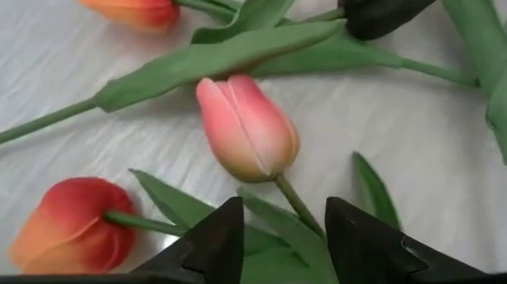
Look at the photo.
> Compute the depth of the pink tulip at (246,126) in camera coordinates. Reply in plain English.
Close to 0.112 metres.
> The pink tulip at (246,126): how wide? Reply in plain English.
Somewhere near 0.029 metres.
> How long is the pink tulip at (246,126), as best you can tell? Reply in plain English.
I'd say 0.048 metres.
